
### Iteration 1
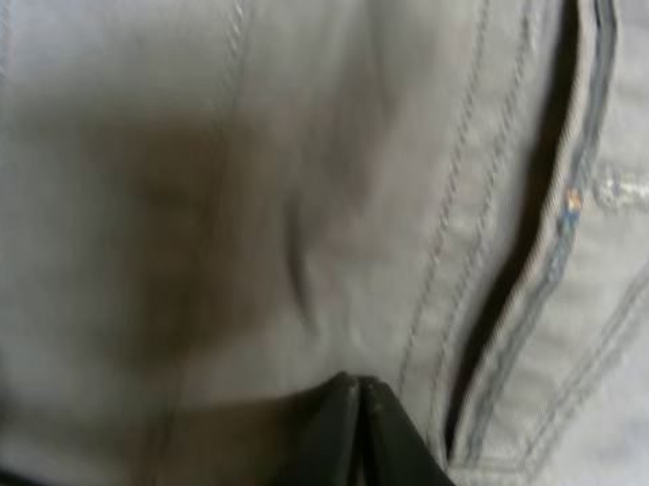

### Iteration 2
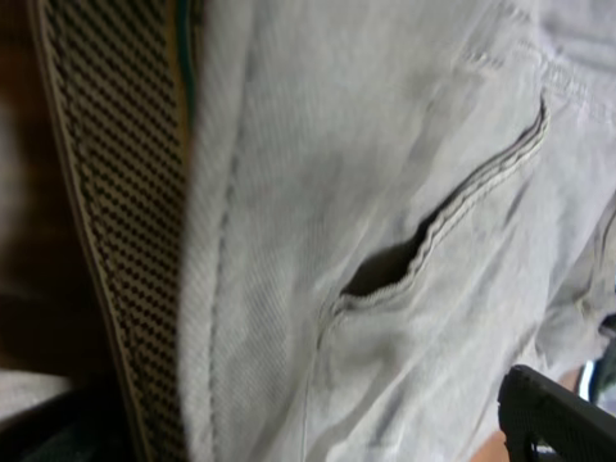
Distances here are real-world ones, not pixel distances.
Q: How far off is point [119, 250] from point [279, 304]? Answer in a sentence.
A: The 3D distance between point [279, 304] and point [119, 250] comes to 42 mm.
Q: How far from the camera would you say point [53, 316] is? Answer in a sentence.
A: From the lens, point [53, 316] is about 78 mm away.
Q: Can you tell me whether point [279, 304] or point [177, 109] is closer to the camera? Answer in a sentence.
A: In the depth comparison of point [279, 304] and point [177, 109], the closer one is point [177, 109].
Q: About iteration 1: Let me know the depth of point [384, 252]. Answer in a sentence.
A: Looking through the camera, point [384, 252] is about 99 mm away.
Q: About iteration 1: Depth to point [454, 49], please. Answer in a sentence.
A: Point [454, 49] appears at a camera distance of 97 mm.
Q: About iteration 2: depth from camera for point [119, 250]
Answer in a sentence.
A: From the lens, point [119, 250] is about 78 mm away.
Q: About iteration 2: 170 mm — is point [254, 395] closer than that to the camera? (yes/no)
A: Yes
